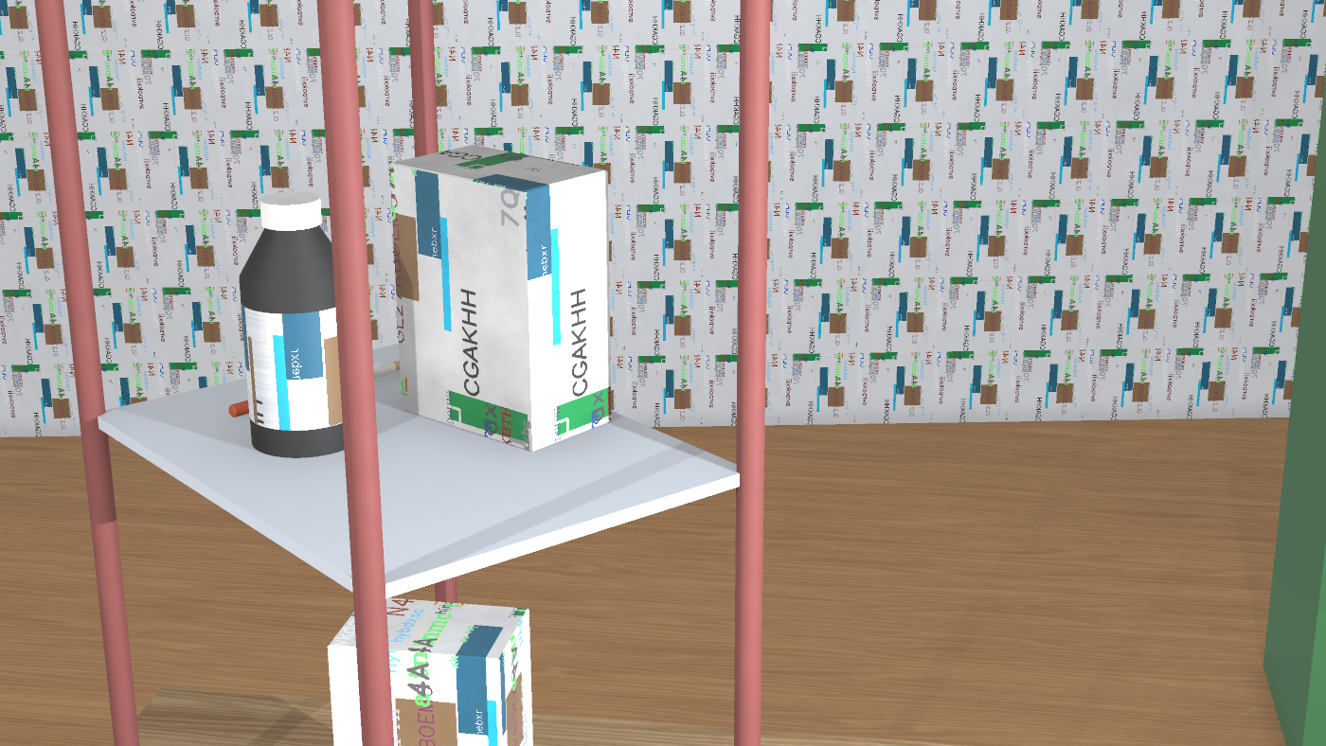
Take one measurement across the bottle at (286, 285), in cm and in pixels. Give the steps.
Actual size ≈ 13.5 cm
Edge pixels: (281, 193), (297, 457)
Apparent size = √((297 − 281)² + (457 − 193)²) = 264 px
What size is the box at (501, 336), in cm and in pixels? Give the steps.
Actual size ≈ 15.5 cm
Edge pixels: (498, 150), (504, 442)
Apparent size = √((504 − 498)² + (442 − 150)²) = 292 px
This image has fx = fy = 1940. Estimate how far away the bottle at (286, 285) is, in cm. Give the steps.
Distance = focal length × actual size ÷ apparent size = 1940 × 13.5 ÷ 264 = 99.2 cm
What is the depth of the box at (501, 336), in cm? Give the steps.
Distance = focal length × actual size ÷ apparent size = 1940 × 15.5 ÷ 292 = 103.0 cm
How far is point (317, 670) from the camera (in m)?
2.940
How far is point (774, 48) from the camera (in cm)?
370.5
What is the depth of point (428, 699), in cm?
103.9
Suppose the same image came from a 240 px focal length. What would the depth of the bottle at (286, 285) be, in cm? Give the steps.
Distance = focal length × actual size ÷ apparent size = 240 × 13.5 ÷ 264 = 12.3 cm
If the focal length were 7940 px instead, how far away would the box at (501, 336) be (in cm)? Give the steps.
Distance = focal length × actual size ÷ apparent size = 7940 × 15.5 ÷ 292 = 421.5 cm
